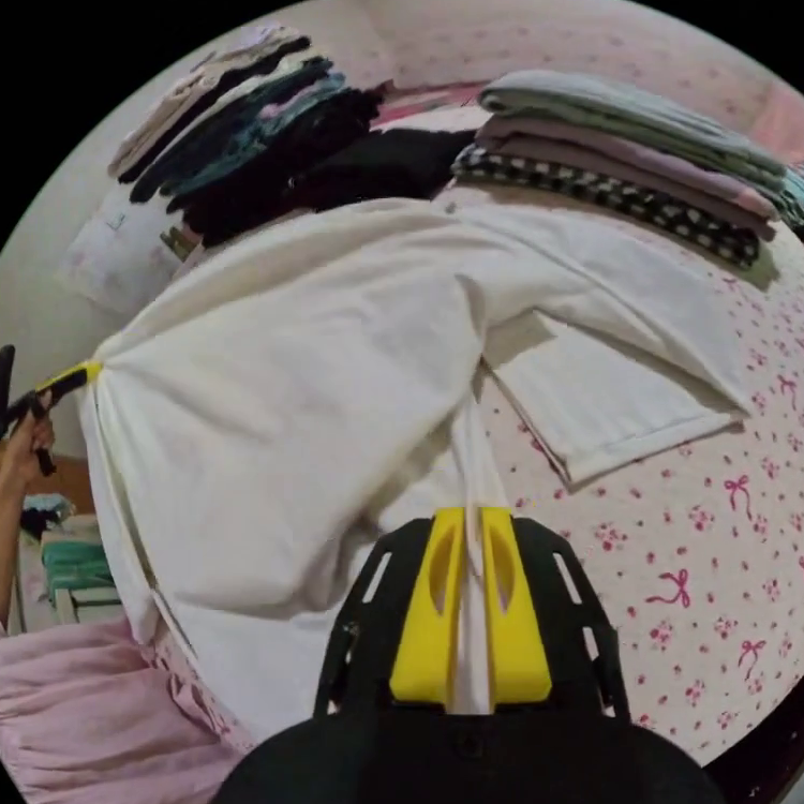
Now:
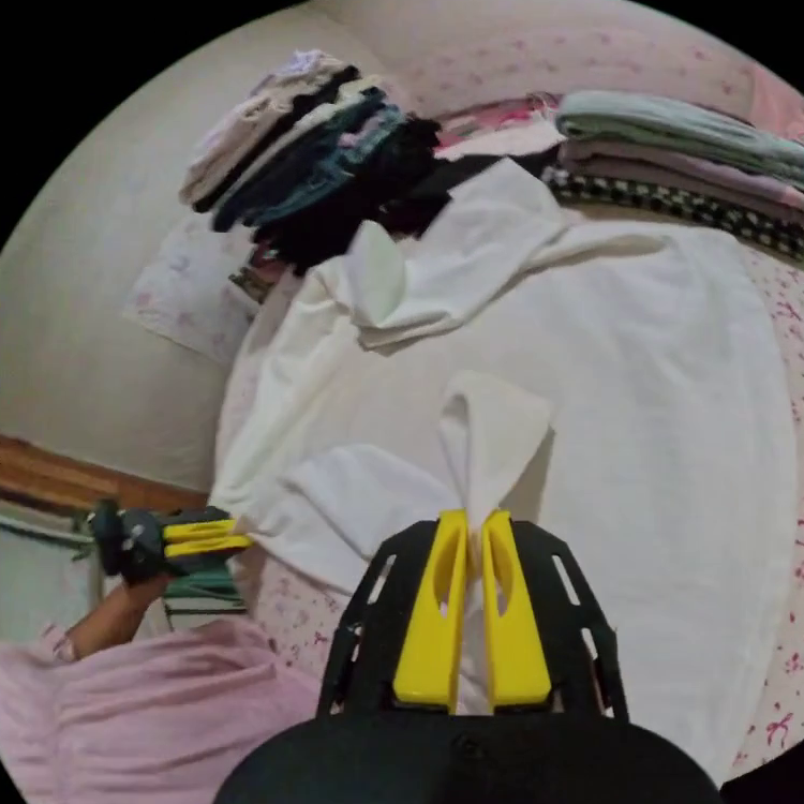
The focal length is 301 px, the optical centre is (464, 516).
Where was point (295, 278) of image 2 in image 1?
[203, 247]
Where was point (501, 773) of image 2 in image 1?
on the gripper
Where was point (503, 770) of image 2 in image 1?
on the gripper
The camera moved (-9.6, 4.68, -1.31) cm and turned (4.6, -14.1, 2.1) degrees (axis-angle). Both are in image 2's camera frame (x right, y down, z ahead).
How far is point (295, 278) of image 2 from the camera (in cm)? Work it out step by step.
In image 1: (203, 247)
Lens distortion: too large to triangulate
Depth by eye ≈ 61.9 cm
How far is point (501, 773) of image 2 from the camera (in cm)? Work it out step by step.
In image 1: it moves with the camera, so can't triangulate
Depth by eye ≈ 4.1 cm
